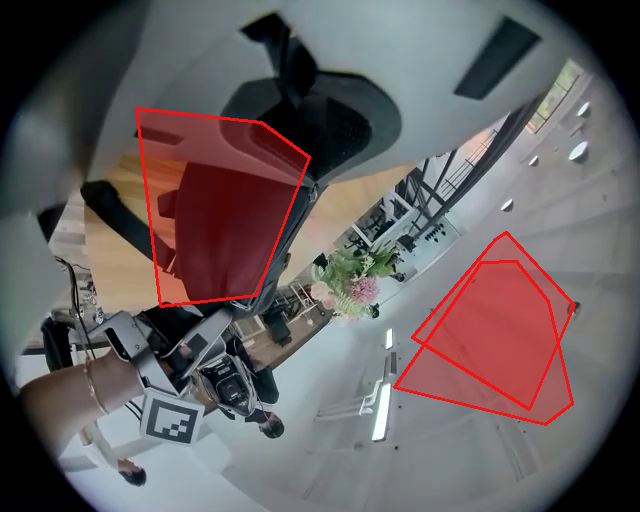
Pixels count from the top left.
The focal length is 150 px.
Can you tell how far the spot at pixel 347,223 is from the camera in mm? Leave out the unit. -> 670
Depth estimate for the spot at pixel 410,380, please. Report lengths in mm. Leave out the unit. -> 2437
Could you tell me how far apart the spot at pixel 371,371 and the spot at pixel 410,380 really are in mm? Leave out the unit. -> 999
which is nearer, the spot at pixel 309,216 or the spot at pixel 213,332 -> spot at pixel 213,332
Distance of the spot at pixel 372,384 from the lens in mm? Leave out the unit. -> 2632
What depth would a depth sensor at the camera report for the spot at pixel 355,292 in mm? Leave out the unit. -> 305
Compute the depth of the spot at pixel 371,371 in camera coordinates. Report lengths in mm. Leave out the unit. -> 3155
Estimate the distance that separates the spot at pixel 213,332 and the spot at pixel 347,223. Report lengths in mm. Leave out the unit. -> 630
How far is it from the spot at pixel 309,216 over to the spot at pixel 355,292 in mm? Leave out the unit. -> 265
